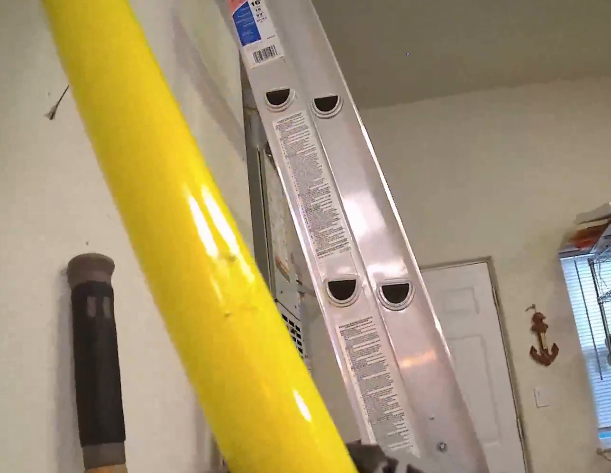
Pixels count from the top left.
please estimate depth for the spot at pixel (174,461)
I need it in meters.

About 0.513 m.

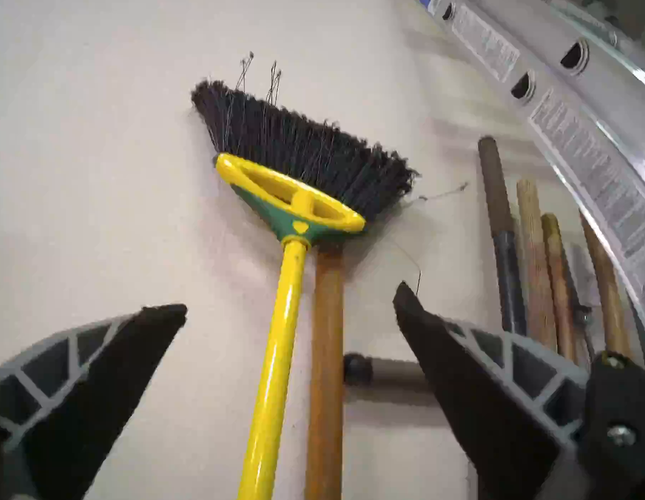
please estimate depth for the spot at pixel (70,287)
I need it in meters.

About 0.363 m.

